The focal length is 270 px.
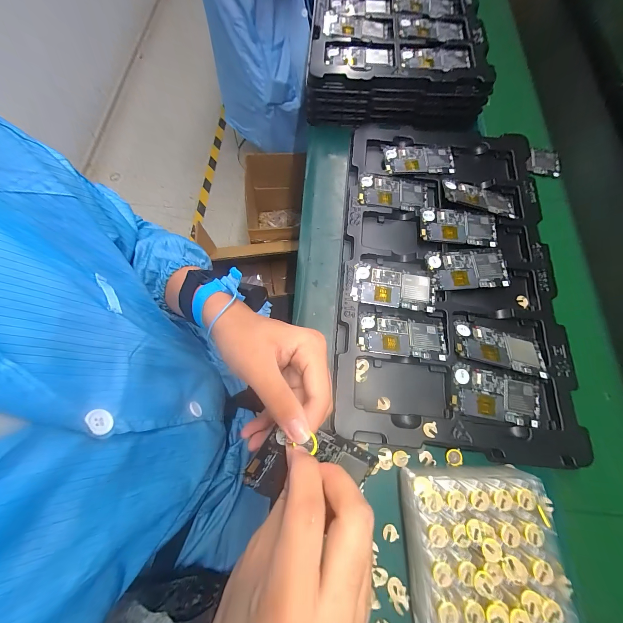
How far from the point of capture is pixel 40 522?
16.1cm

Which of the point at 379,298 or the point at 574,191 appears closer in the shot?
the point at 379,298

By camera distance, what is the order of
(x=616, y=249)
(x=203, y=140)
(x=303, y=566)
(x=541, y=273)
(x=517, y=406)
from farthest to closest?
1. (x=203, y=140)
2. (x=616, y=249)
3. (x=541, y=273)
4. (x=517, y=406)
5. (x=303, y=566)

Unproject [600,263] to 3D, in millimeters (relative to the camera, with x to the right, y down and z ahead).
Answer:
(885, -146, 813)

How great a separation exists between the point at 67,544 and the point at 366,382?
0.318 meters

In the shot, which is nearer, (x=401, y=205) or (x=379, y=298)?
(x=379, y=298)

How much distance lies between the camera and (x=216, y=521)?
424 millimetres

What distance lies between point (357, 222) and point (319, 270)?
10.2 centimetres

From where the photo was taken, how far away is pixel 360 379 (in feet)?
1.244

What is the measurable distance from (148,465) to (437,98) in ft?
2.311

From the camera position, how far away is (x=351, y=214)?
0.452 metres

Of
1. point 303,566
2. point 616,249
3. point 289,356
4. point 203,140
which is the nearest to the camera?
point 303,566

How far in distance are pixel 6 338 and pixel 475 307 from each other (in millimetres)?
505

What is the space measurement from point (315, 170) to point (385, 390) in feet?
1.398

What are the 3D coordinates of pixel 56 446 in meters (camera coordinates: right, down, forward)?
(-0.166, 0.088, 0.172)

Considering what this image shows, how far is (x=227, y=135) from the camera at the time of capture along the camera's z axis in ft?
4.527

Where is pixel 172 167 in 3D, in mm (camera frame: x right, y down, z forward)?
(-781, -810, 1495)

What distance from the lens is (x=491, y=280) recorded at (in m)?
0.417

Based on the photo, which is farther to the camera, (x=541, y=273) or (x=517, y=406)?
(x=541, y=273)

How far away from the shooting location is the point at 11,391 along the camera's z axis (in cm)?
15.1

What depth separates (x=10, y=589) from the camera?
0.148 metres

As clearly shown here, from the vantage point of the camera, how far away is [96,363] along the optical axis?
20.9 cm

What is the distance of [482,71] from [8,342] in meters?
0.732
